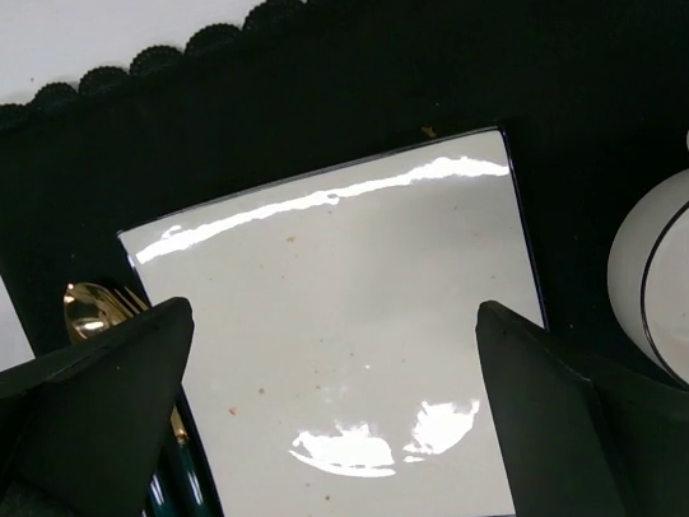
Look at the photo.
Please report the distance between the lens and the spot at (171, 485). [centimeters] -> approximately 33.1 cm
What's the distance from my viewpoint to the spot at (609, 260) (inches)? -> approximately 9.8 in
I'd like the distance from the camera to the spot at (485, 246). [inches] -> approximately 10.1 in
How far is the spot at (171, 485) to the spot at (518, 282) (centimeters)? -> approximately 25.7 cm
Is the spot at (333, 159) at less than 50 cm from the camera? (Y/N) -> Y
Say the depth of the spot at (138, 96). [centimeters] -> approximately 28.3 cm
